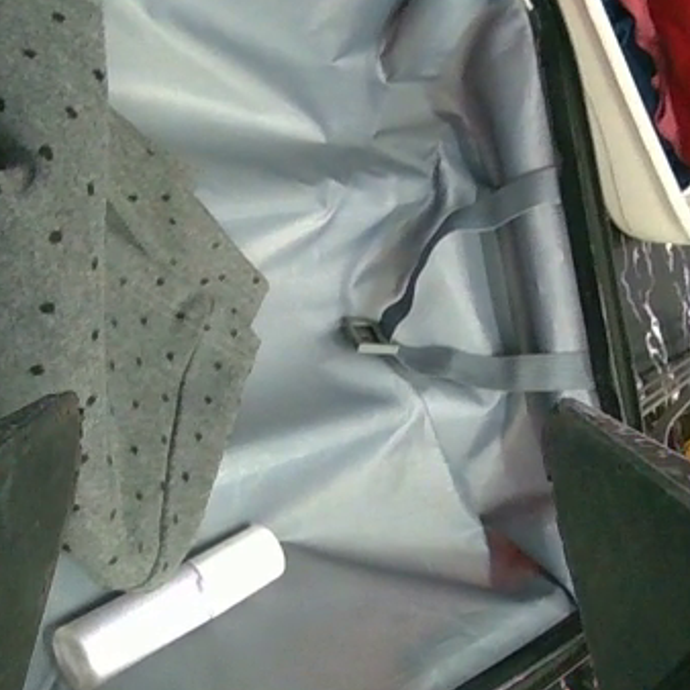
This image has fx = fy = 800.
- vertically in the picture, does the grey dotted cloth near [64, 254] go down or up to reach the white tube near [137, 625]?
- Down
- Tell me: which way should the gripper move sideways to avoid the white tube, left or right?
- Right
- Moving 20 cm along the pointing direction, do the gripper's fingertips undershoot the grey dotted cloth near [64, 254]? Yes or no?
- No
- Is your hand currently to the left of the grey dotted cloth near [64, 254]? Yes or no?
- No
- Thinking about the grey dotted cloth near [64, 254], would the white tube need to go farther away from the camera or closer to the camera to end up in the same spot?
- Closer
